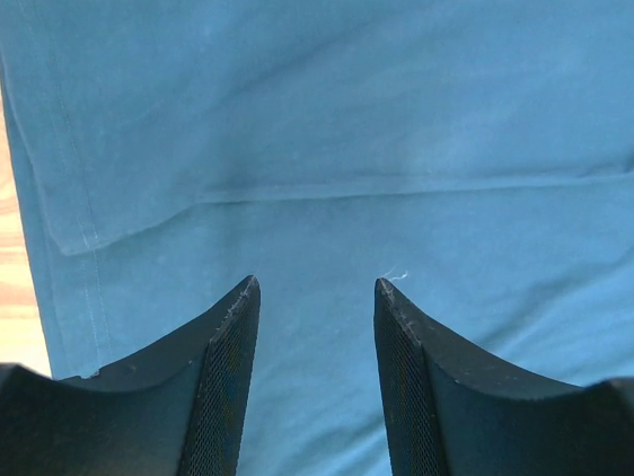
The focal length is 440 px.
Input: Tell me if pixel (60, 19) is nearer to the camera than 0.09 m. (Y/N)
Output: N
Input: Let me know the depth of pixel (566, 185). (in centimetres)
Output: 28.5 cm.
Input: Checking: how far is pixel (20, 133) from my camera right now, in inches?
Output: It's about 8.3 in away.
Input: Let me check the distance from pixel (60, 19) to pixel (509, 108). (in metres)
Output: approx 0.247 m
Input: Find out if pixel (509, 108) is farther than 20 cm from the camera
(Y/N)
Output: Y
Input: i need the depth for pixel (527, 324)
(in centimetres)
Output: The camera is 29.9 cm from pixel (527, 324).
